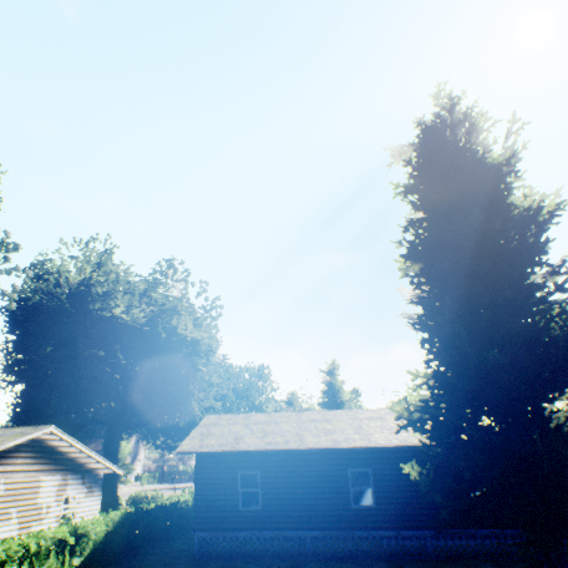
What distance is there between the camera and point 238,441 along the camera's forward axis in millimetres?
18266

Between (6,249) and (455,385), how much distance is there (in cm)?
2329

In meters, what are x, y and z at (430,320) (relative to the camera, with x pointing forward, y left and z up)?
(16.21, -5.67, -1.53)

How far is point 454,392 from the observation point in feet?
49.0

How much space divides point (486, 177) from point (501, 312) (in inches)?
241

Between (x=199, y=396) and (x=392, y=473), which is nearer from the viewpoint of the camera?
(x=392, y=473)

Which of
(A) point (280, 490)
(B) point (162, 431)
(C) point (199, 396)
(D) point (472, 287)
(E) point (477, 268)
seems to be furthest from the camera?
(B) point (162, 431)

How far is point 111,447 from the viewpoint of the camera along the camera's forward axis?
34479 millimetres

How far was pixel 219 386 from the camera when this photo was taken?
34.4 meters

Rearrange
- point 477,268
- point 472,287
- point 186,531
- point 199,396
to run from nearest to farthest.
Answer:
1. point 472,287
2. point 477,268
3. point 186,531
4. point 199,396

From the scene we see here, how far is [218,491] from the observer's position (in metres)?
17.6

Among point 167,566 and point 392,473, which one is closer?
point 167,566

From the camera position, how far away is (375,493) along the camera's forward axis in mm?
17413

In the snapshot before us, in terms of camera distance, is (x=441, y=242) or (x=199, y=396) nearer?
(x=441, y=242)

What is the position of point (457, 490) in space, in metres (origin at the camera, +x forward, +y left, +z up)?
(13.97, -5.97, -7.22)

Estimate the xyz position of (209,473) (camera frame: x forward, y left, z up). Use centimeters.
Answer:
(1791, 352, -899)

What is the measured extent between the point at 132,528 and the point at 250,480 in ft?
33.5

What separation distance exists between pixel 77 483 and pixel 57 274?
19353 mm

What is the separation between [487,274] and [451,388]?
4.51 metres

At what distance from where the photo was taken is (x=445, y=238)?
58.0 feet

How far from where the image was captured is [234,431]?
19978 millimetres

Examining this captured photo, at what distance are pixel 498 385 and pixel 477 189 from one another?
26.5ft

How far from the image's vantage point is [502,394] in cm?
1455
